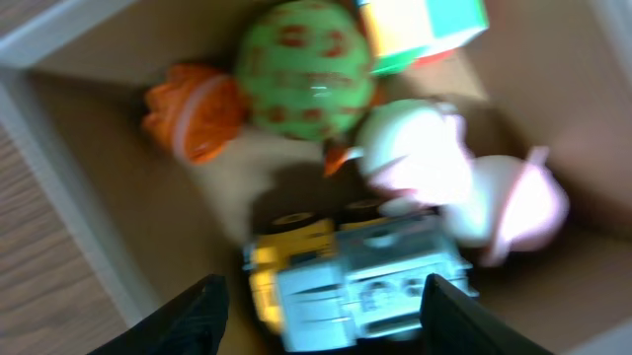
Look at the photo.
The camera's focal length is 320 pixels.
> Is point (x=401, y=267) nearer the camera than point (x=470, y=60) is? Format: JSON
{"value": true}
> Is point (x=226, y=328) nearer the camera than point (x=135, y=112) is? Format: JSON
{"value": true}
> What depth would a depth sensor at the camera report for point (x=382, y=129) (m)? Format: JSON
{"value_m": 0.156}
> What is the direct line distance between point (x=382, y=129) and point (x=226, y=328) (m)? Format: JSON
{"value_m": 0.117}
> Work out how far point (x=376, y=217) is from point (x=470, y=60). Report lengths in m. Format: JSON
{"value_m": 0.110}
